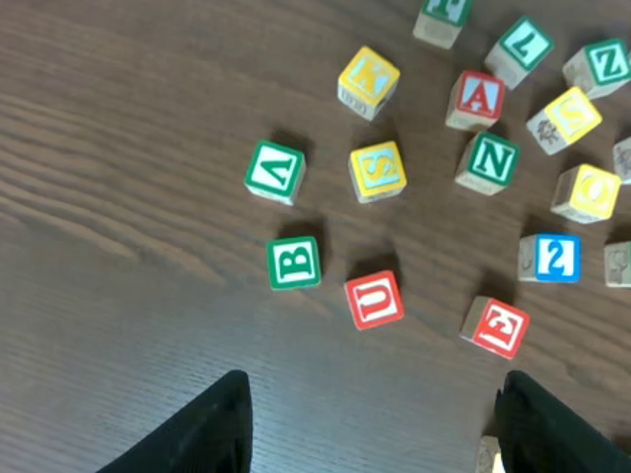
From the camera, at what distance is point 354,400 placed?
1.017ft

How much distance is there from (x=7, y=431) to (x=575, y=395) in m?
0.370

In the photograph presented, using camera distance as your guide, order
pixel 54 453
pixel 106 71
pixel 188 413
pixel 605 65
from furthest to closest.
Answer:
pixel 106 71
pixel 54 453
pixel 605 65
pixel 188 413

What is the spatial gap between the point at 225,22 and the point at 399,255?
0.669ft

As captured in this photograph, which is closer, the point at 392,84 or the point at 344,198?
the point at 392,84

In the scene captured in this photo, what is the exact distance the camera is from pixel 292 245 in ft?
0.952

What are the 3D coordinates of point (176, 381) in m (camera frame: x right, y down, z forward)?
(-0.088, 0.094, 0.315)

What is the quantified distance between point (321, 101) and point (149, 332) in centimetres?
19.2

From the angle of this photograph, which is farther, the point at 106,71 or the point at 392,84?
the point at 106,71

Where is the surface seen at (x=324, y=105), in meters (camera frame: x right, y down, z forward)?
(0.007, -0.091, 0.329)

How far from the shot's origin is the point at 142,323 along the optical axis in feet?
1.049

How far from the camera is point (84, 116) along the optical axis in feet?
1.095

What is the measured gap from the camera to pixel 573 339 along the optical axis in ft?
1.009

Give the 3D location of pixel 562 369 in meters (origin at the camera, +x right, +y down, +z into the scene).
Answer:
(0.171, 0.093, 0.306)

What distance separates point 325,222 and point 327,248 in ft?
0.058

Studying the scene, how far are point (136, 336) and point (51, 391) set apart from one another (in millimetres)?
61

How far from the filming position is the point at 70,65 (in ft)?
1.107

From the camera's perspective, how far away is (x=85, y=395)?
317 millimetres

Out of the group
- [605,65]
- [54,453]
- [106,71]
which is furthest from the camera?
[106,71]

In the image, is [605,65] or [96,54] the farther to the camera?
[96,54]

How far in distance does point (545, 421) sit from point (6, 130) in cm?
37.1

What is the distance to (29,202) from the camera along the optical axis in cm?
32.9

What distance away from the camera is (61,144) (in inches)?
13.09
